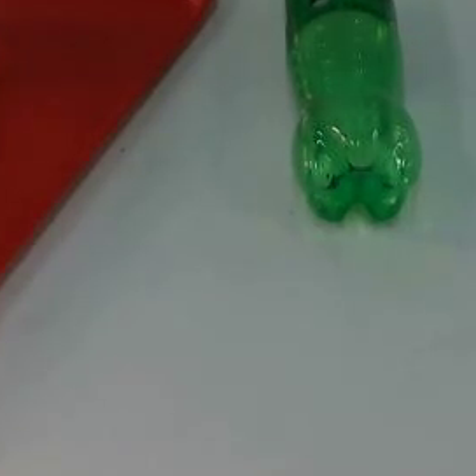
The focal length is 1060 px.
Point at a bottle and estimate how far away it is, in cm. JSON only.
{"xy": [359, 158], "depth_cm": 47.8}
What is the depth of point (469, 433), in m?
0.435
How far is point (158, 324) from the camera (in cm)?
47.9
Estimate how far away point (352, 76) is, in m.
0.497
